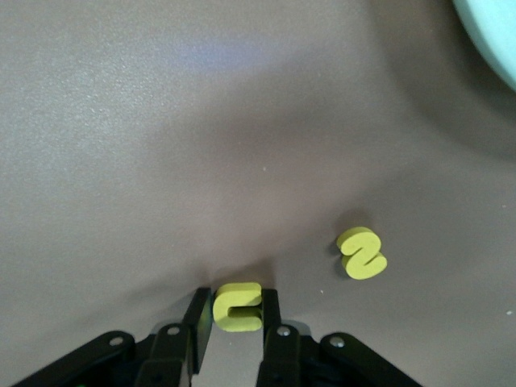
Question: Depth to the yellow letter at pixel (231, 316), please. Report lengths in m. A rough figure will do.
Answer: ~0.15 m.

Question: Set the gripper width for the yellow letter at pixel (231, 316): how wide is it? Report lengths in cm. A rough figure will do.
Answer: ~2 cm.

